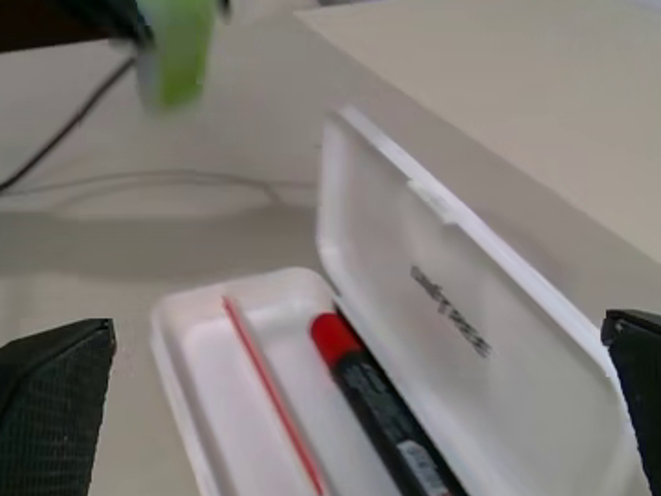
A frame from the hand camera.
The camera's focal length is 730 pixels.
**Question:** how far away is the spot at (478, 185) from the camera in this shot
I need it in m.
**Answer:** Depth: 0.479 m.

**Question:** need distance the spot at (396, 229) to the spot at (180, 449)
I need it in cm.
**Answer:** The distance is about 12.5 cm.

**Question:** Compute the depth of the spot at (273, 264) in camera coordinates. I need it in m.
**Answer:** About 0.398 m.

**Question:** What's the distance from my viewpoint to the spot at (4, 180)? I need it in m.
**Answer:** 0.465 m, roughly.

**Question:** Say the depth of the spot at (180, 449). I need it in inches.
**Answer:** Estimated at 11.2 in.

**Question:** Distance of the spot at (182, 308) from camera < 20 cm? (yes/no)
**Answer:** no

